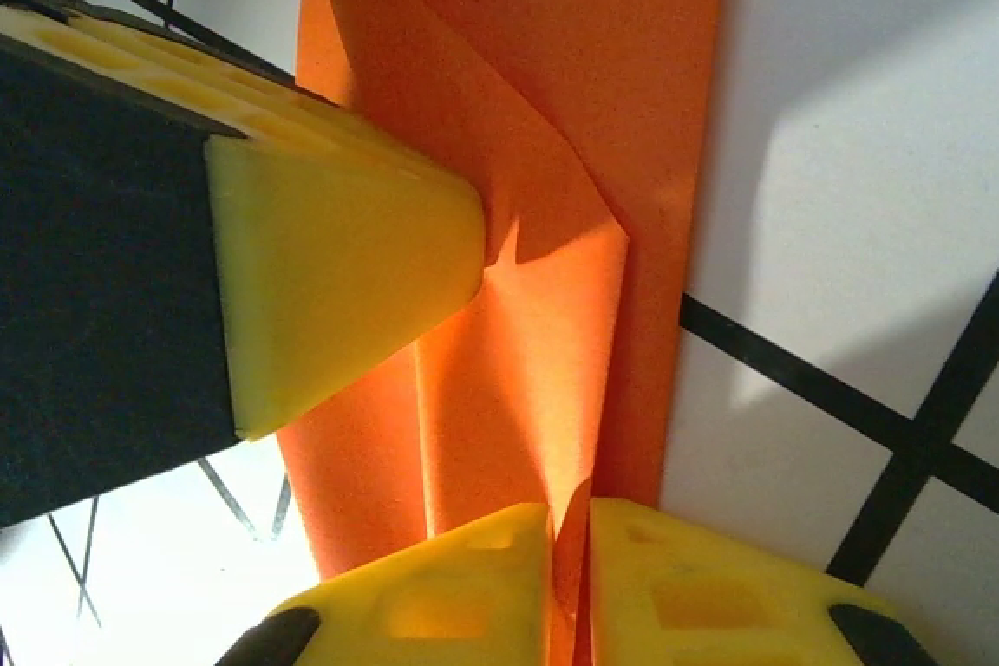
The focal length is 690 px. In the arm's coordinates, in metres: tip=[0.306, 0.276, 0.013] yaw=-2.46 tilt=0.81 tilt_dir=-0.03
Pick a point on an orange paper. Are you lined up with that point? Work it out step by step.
Orange paper: pixel (522, 7)
Spot straight below the gripper: (572, 536)
Gap right in the image ≈ -0.004 m
Gap up in the image ≈ 0.074 m
Image right, in the arm's axes = (cos(yaw), sin(yaw)) = (cos(-2.46), sin(-2.46)) = (-0.777, -0.630)
Image up, in the arm's axes = (-sin(yaw), cos(yaw)) = (0.630, -0.777)
Move = gap right × image right + gap up × image up = -0.004 × (-0.777, -0.630) + 0.074 × (0.630, -0.777) = (0.050, -0.055) m
Target = tip + move = (0.306, 0.276) + (0.050, -0.055) = (0.356, 0.221) m
Distance to move = √(0.050² + (-0.055)²) = 0.074 m
Lined up (within 0.02 m)? 0.074 ≥ 0.02, so no
